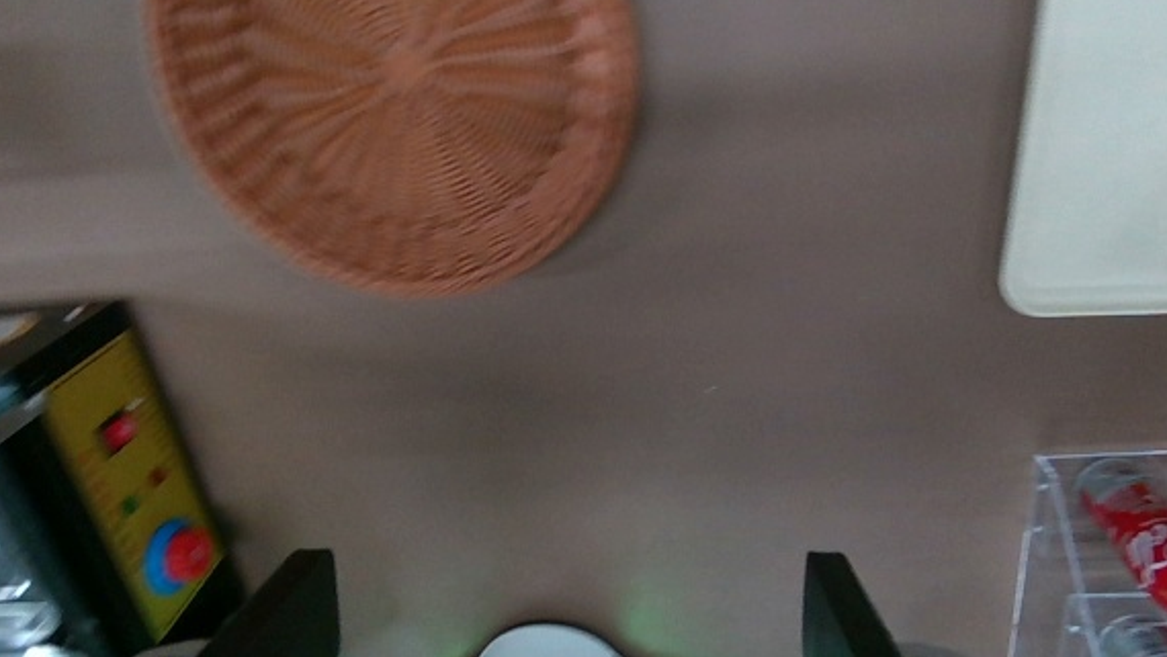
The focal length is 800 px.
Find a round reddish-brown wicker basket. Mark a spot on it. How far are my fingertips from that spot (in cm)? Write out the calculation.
Where the fingertips would meet: at (577, 564), depth ≈ 16.3 cm
Round reddish-brown wicker basket: at (392, 33), depth ≈ 50.8 cm
Forward = object depth − fingertip depth = 50.8 − 16.3 = 34.5 cm
Right of the fingertips ≈ -14.4 cm
Down from the fingertips ≈ -22.9 cm
Distance = √(forward² + right² + down²) = √(34.5² + (-14.4)² + (-22.9)²) = 43.8 cm
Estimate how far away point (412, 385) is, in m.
0.638
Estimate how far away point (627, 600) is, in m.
0.724
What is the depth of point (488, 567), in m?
0.718
